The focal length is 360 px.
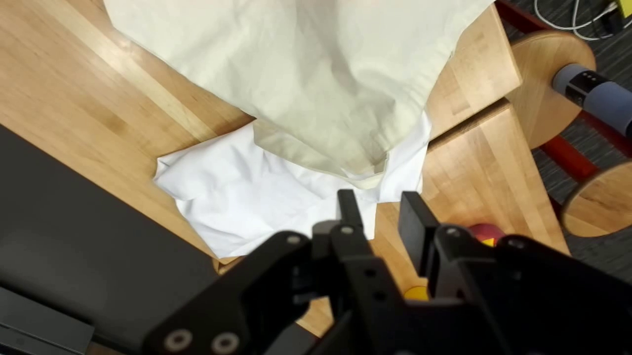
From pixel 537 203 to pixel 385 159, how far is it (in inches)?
16.87

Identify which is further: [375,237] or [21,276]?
[21,276]

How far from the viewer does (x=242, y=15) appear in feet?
1.34

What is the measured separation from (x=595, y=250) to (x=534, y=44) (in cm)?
226.3

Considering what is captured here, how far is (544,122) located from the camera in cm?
100.1

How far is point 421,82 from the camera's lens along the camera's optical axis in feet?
1.44

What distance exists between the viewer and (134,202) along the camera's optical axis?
58.2 cm

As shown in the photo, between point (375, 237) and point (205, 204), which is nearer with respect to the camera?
point (205, 204)

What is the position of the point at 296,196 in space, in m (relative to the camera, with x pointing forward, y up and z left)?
(0.597, -0.032, 0.034)

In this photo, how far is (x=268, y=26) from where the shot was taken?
0.41 meters

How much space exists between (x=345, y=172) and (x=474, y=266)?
0.42 metres

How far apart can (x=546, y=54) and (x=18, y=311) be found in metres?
2.76

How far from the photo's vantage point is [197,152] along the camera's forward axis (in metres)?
0.52

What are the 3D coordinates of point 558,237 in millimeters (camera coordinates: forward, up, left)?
(793, -133, -529)

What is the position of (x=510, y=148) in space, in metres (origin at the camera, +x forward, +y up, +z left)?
(0.631, 0.051, -0.338)

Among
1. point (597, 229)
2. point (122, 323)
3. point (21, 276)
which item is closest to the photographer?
point (597, 229)

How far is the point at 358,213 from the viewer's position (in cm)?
14.4

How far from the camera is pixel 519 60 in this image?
0.88m

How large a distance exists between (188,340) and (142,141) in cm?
49.4

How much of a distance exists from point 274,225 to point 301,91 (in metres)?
0.26

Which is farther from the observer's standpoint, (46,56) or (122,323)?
(122,323)

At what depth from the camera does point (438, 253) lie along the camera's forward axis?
0.429ft

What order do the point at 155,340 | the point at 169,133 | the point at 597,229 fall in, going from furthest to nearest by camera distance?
the point at 597,229 > the point at 169,133 > the point at 155,340
